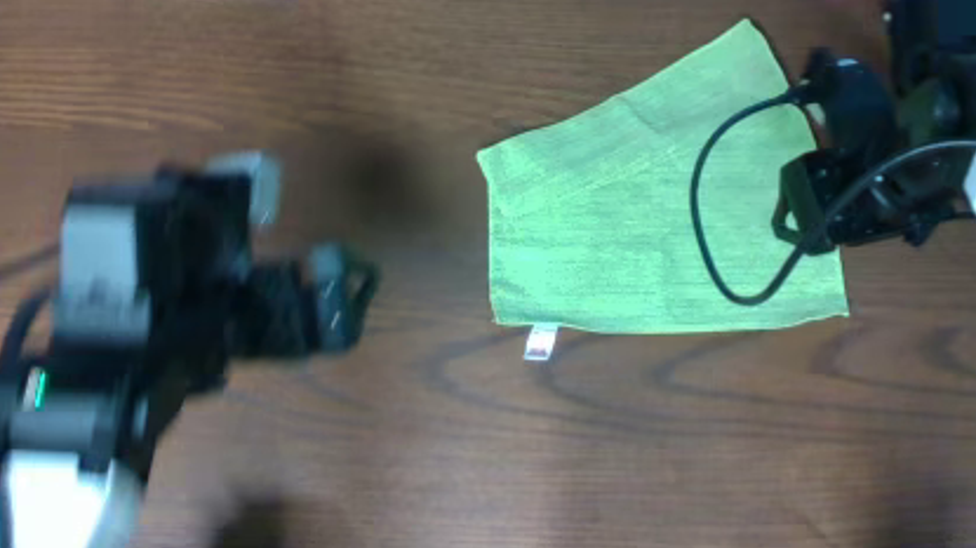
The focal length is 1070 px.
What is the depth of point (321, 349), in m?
0.67
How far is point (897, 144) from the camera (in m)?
0.66
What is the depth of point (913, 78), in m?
0.64
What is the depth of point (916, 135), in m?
0.59
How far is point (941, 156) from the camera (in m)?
0.58
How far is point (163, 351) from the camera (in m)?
0.58
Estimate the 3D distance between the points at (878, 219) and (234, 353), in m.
0.42
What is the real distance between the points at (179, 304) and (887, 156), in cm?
43.8
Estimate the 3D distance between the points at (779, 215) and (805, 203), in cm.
6.6
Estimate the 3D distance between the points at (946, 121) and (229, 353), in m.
0.42
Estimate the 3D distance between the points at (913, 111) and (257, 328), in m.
0.40
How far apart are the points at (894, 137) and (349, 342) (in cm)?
36.0
